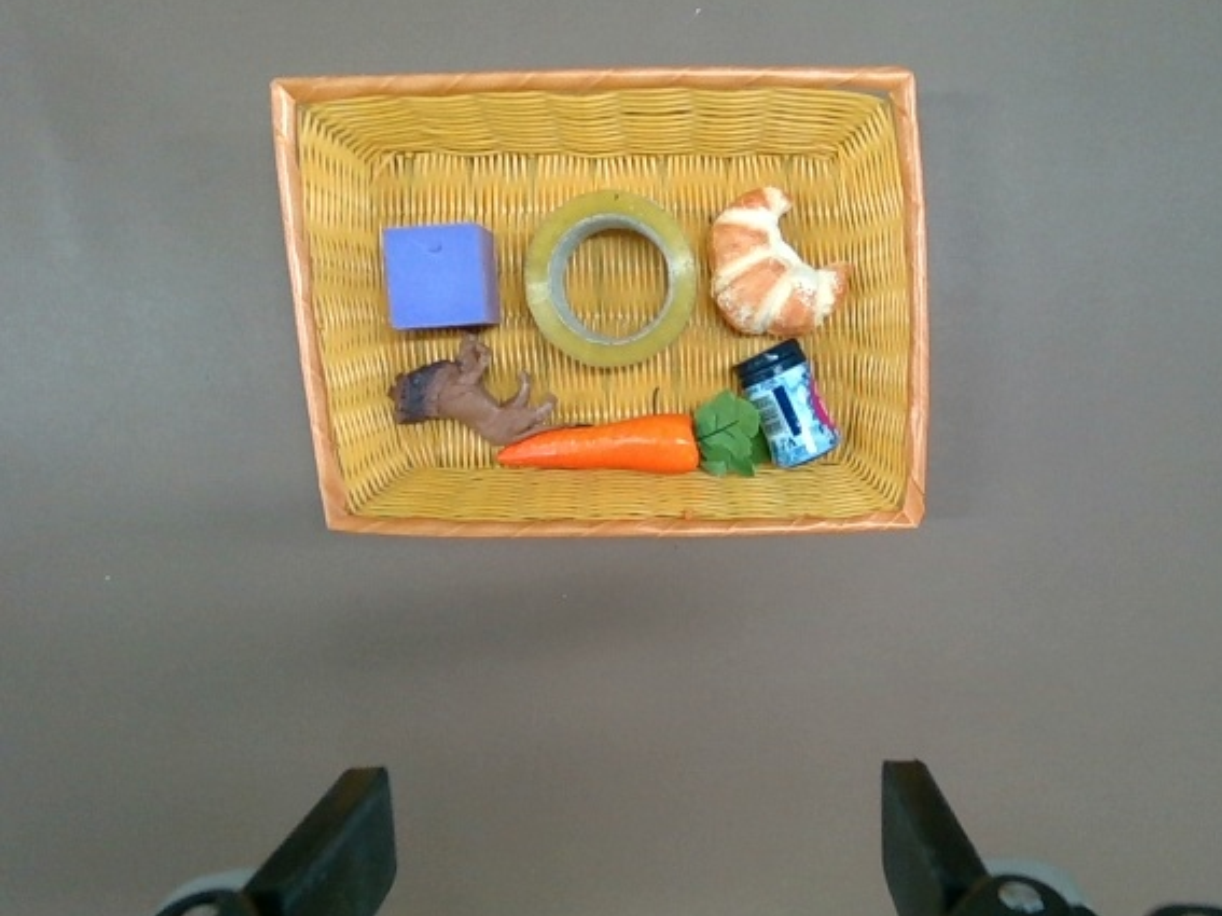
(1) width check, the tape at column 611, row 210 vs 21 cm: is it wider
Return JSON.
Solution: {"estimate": false}
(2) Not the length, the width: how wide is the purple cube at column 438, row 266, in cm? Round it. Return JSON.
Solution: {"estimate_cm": 7}
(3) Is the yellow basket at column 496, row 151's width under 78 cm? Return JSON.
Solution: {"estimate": true}
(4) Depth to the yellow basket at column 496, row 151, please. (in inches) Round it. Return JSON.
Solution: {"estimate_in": 22}
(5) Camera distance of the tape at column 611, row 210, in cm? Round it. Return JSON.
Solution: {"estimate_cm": 54}
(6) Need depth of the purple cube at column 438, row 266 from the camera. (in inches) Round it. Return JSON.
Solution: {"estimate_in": 20}
